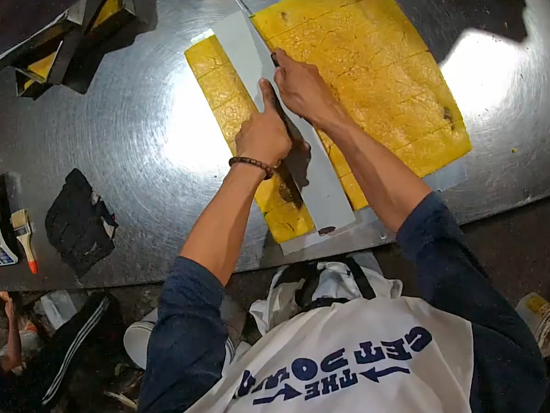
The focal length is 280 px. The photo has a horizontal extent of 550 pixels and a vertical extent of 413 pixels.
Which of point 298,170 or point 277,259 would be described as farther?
point 277,259

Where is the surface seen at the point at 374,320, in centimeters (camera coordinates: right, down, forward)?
(12.2, 13.5, 30.5)

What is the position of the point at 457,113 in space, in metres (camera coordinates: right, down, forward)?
(0.351, -0.175, 0.436)

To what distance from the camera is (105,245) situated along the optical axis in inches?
23.41

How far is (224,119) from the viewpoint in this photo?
494mm

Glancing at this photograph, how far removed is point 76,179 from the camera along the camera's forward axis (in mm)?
580

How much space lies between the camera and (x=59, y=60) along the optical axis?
431mm

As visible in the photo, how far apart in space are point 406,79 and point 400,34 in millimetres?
93

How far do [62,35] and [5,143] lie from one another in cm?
52.6

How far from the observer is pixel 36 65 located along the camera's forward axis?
43.7cm

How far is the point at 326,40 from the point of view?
0.445 metres

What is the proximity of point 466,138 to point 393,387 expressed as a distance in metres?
0.466

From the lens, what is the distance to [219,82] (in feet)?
1.582

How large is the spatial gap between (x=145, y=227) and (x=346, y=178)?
43.7 cm

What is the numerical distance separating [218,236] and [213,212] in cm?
3.1

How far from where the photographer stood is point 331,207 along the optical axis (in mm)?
470

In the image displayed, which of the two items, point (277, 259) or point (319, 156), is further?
point (277, 259)

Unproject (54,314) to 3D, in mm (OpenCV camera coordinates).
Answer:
(-1341, 671, 1250)

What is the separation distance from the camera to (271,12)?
0.450m

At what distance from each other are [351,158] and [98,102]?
581 mm

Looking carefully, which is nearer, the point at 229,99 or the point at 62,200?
the point at 229,99
